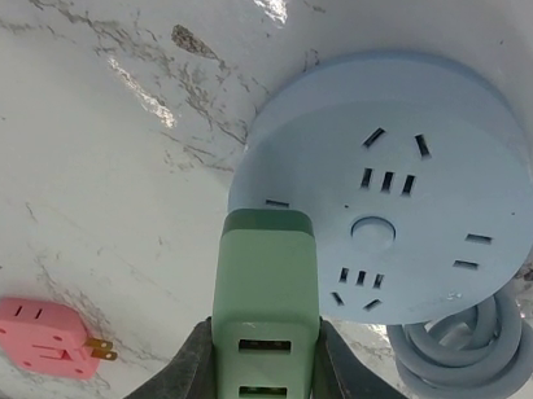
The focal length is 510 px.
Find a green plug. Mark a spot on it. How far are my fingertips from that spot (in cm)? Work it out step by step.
Where the fingertips would meet: pixel (267, 328), depth ≈ 14.9 cm
Green plug: pixel (266, 301), depth ≈ 13.0 cm
Ahead = object depth - fingertip depth = 13.0 - 14.9 = -1.9 cm
Right of the fingertips ≈ 0.0 cm
Down from the fingertips ≈ -1.0 cm
Distance = √(ahead² + right² + down²) = √((-1.9)² + 0.0² + (-1.0)²) = 2.1 cm
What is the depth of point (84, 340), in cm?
30.7
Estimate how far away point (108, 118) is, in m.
0.188
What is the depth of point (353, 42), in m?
0.152
